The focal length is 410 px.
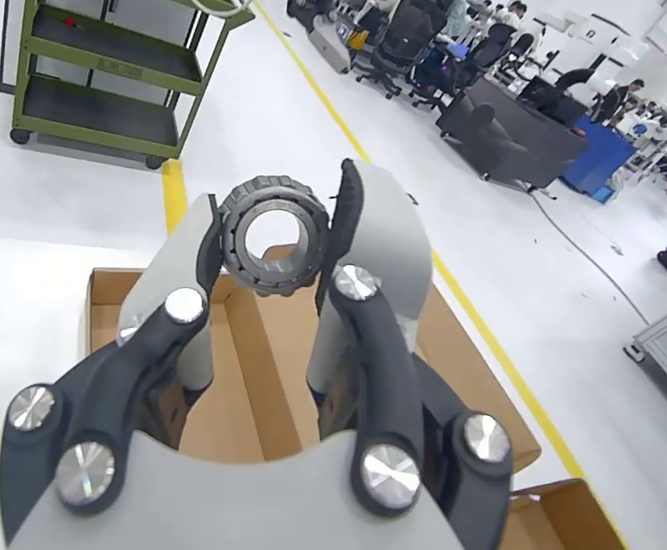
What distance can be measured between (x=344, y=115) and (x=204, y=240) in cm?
300.4

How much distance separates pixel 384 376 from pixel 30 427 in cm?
6.1

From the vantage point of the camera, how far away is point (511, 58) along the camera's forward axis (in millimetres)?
3481

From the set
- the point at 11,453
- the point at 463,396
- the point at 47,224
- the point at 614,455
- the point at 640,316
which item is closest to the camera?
the point at 11,453

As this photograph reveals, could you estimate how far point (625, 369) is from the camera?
2.49m

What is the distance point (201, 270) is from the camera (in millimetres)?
99

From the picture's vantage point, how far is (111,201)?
4.413 ft

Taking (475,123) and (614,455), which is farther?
(475,123)

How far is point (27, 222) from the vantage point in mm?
1130

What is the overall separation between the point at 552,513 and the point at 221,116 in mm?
2109

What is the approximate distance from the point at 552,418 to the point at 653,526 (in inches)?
19.78

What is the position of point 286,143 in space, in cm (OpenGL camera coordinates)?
(-26.3, 73.4, -220.7)

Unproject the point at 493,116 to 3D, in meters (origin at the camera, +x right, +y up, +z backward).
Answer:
(1.215, 1.194, -3.118)

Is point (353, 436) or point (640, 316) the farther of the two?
point (640, 316)

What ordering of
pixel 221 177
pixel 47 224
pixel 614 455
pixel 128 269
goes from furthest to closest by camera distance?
pixel 614 455, pixel 221 177, pixel 47 224, pixel 128 269

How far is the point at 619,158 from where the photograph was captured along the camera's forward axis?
391.6 centimetres

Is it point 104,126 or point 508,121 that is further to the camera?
point 508,121

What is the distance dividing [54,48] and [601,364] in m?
2.88

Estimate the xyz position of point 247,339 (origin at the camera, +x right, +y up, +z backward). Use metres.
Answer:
(-0.120, -0.088, -0.568)

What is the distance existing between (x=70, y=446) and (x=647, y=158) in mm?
6173

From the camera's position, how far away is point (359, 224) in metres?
0.10

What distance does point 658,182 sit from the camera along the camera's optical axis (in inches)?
205.64

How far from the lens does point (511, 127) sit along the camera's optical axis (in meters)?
3.08
